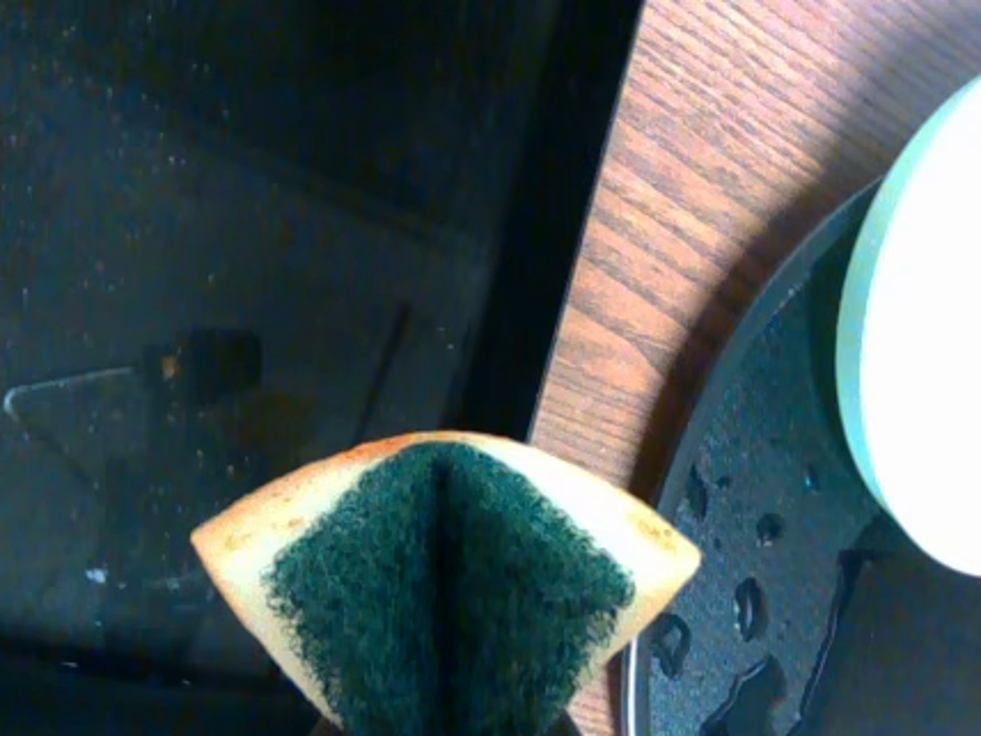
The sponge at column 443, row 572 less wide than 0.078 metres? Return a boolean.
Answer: True
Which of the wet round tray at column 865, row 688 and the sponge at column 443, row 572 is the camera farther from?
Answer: The wet round tray.
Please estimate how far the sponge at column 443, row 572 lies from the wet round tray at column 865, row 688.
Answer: 268 millimetres.
